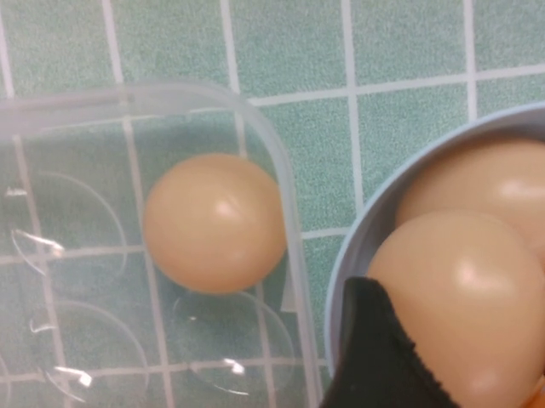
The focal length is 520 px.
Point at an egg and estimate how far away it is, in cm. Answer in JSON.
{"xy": [215, 235], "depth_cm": 14.9}
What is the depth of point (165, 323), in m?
0.198
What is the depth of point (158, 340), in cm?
20.0
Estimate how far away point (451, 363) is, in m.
0.110
